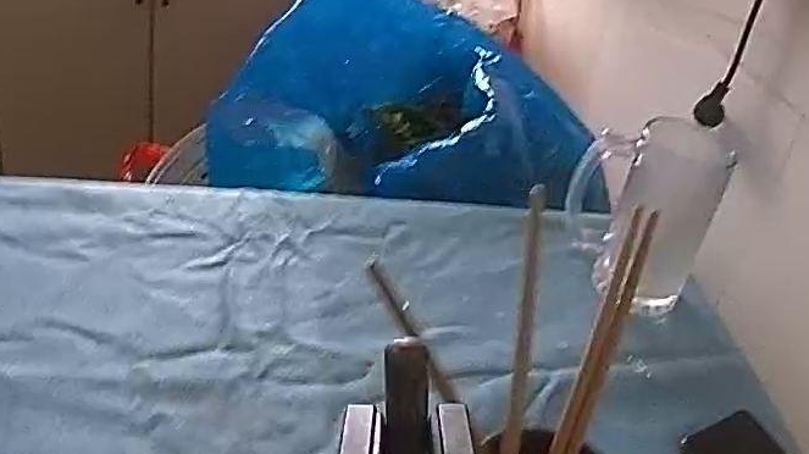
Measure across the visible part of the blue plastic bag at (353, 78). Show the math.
True size ≈ 37.7 cm
Edges: (240, 71), (555, 92)
Size in the image = √((555 − 240)² + (92 − 71)²) = 316 px
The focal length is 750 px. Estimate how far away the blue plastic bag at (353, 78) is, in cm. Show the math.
Distance = focal length × true size ÷ size in the image = 750 × 37.7 ÷ 316 = 89.5 cm
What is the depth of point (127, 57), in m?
1.475
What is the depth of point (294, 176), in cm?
85.4
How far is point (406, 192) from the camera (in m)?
0.735
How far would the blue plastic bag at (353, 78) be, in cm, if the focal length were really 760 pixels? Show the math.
Distance = focal length × true size ÷ size in the image = 760 × 37.7 ÷ 316 = 90.7 cm
